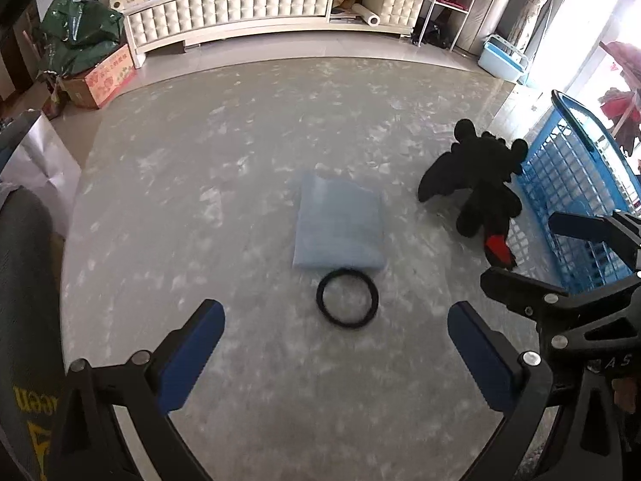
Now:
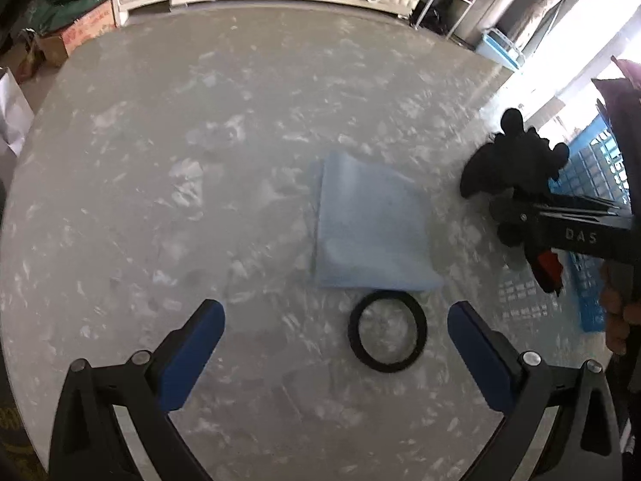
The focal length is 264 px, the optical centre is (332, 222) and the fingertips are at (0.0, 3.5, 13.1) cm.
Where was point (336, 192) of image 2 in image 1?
[310, 204]
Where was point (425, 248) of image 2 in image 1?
[378, 238]
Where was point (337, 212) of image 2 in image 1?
[310, 217]
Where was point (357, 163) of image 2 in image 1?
[326, 183]
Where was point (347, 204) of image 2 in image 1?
[318, 211]
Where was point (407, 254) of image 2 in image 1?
[362, 243]
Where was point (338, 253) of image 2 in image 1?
[310, 244]
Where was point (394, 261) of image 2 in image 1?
[352, 249]
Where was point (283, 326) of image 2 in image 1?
[273, 296]
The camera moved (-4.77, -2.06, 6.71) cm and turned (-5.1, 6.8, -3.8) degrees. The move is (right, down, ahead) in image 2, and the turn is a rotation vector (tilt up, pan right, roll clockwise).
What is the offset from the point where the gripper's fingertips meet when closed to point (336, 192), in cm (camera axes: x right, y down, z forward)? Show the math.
Same point in image 1: (310, 204)
Lens distortion: small
With the camera's turn undone = (310, 204) rotated by (5.1, -6.8, 3.8) degrees = (280, 177)
Parallax in x = 280 − 336 = -56 px
Pixels from centre = 280 − 332 = -52 px
Depth = (focal length × move right − pixels from centre × move ahead) / parallax = (264 × (-4.77) − (-52) × 6.71) / (-56) = (-1259.28 − (-348.92)) / (-56) = -910.36 / (-56) = 16.3 cm
Right of the camera = (x − centre x) × depth / focal length = (336 − 332) × 16.3 / 264 = 0.2 cm
Down from the camera = (y − centre y) × depth / focal length = (192 − 222) × 16.3 / 264 = -1.9 cm
From the fingertips = (right, down, depth) − fingertips = (0.2, -1.9, 16.3) − (0.0, 3.5, 13.1) = (0.2, -5.4, 3.2) cm
Is that point where the fingertips would close? no
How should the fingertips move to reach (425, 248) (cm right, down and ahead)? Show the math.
Same point in image 1: (378, 238)
Lens distortion: small
With the camera's turn undone = (378, 238) rotated by (5.1, -6.8, 3.8) degrees = (346, 216)
Parallax in x = 346 − 425 = -79 px
Pixels from centre = 346 − 332 = 14 px
Depth = (focal length × move right − pixels from centre × move ahead) / parallax = (264 × (-4.77) − 14 × 6.71) / (-79) = (-1259.28 − 93.94) / (-79) = -1353.22 / (-79) = 17.1 cm
Right of the camera ≈ 6.4 cm
Down from the camera ≈ 1.7 cm
From the fingertips = (right, down, depth) − fingertips = (6.4, 1.7, 17.1) − (0.0, 3.5, 13.1) = (6.4, -1.8, 4.0) cm
Is that point where the fingertips would close? no
